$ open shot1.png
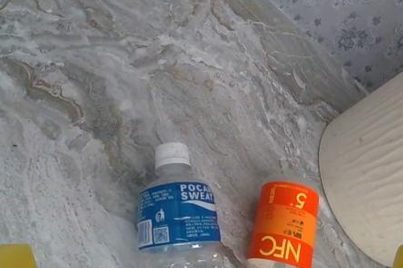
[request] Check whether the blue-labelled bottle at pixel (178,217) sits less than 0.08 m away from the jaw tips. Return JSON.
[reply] {"result": false}
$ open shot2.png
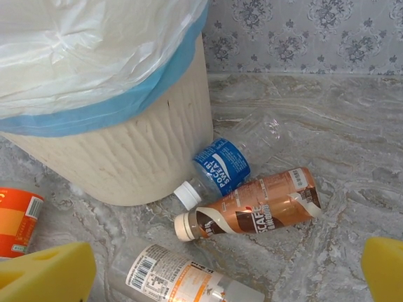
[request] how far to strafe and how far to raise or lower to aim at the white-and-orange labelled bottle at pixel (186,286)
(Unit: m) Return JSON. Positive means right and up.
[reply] {"right_m": -0.036, "up_m": -0.148}
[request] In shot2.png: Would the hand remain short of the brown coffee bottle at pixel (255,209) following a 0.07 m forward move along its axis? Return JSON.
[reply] {"result": true}
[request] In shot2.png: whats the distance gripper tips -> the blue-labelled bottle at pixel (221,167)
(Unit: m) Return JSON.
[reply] {"result_m": 0.223}
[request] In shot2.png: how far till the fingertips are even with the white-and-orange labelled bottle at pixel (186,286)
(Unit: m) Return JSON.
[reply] {"result_m": 0.103}
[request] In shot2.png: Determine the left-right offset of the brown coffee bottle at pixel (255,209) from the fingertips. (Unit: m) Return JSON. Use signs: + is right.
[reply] {"right_m": 0.032}
